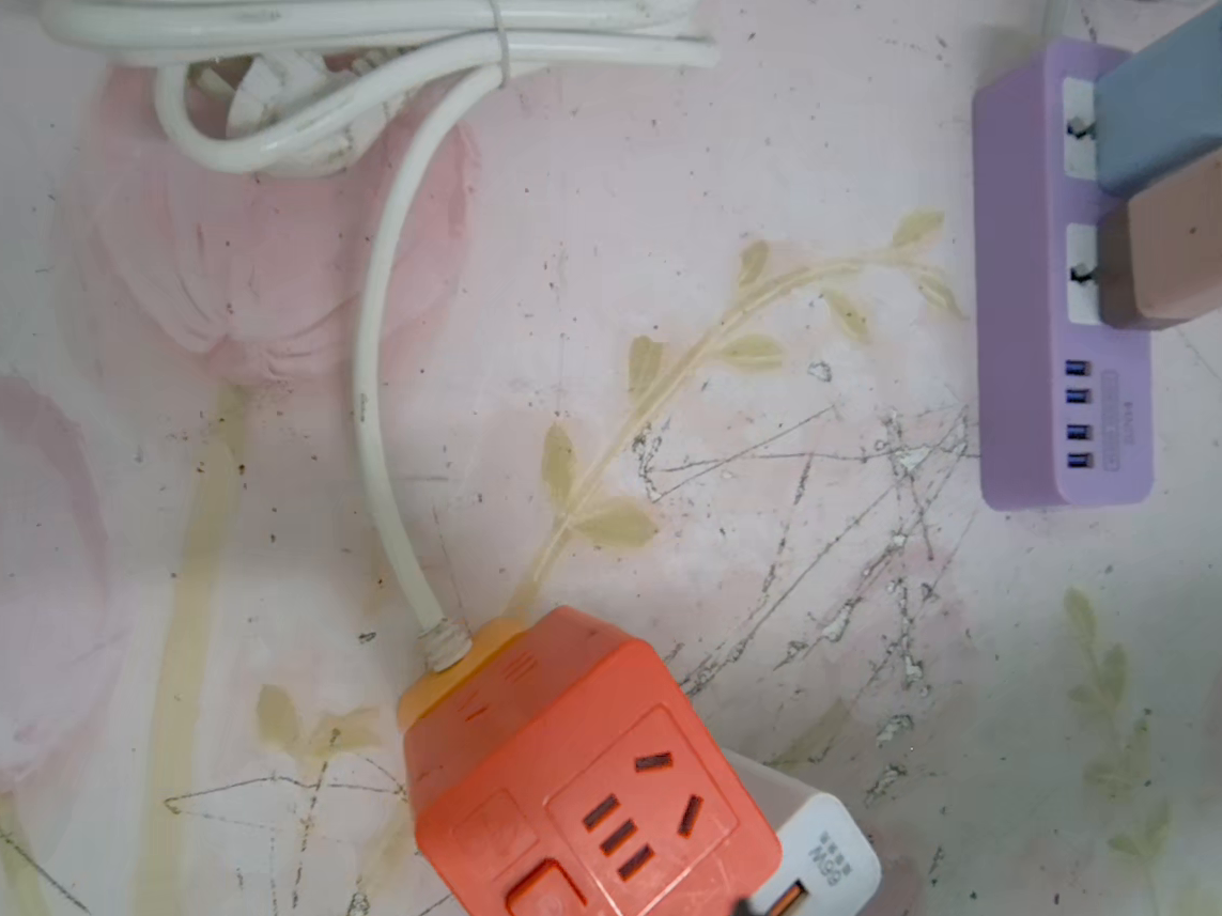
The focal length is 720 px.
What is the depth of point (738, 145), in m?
0.26
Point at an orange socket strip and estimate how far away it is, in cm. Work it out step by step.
Pixel: (597, 837)
Endpoints: (458, 900), (696, 717)
Size in pixels = √((696 − 458)² + (900 − 717)²) = 300 px
Actual size ≈ 6.0 cm
Depth = focal length × actual size ÷ size in pixels = 720 × 6.0 ÷ 300 = 14.4 cm
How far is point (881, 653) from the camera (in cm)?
27.2
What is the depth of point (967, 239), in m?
0.28
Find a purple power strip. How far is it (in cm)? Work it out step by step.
Pixel: (1067, 441)
Endpoints: (1055, 42), (1068, 504)
Size in pixels = √((1068 − 1055)² + (504 − 42)²) = 462 px
Actual size ≈ 15.6 cm
Depth = focal length × actual size ÷ size in pixels = 720 × 15.6 ÷ 462 = 24.3 cm
